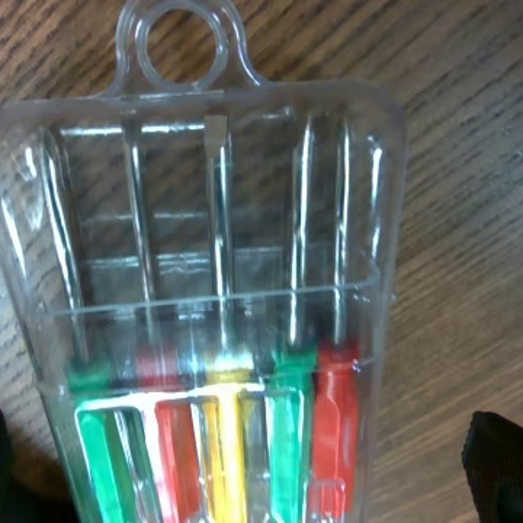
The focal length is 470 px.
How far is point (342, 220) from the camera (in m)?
0.10
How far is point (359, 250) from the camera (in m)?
0.11
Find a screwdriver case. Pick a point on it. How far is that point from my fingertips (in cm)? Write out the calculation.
Where the fingertips would meet: at (237, 433), depth ≈ 9.5 cm
Screwdriver case: at (189, 202), depth ≈ 9.9 cm
Forward = object depth - fingertip depth = 9.9 - 9.5 = 0.4 cm
Right of the fingertips ≈ -1.0 cm
Down from the fingertips ≈ -4.7 cm
Total distance = √(forward² + right² + down²) = √(0.4² + (-1.0)² + (-4.7)²) = 4.8 cm
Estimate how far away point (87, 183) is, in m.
0.10
